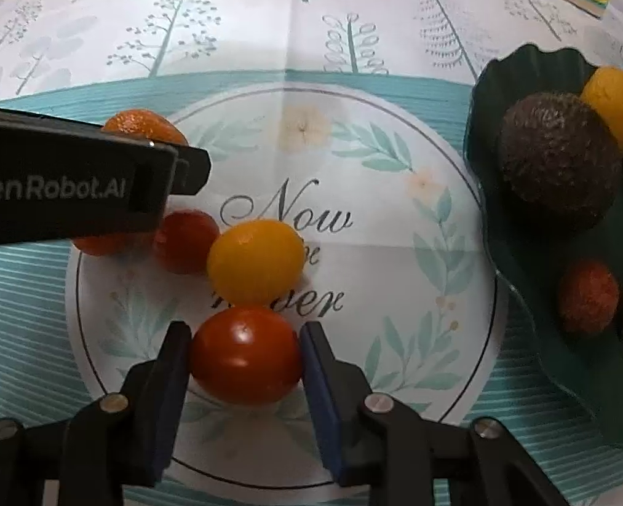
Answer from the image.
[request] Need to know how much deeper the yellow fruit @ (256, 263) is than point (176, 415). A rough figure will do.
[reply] It's 0.04 m farther away.
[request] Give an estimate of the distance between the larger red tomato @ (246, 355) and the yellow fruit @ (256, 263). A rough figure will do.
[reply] My estimate is 0.03 m.
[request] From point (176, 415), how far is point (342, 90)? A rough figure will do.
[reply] About 0.18 m.
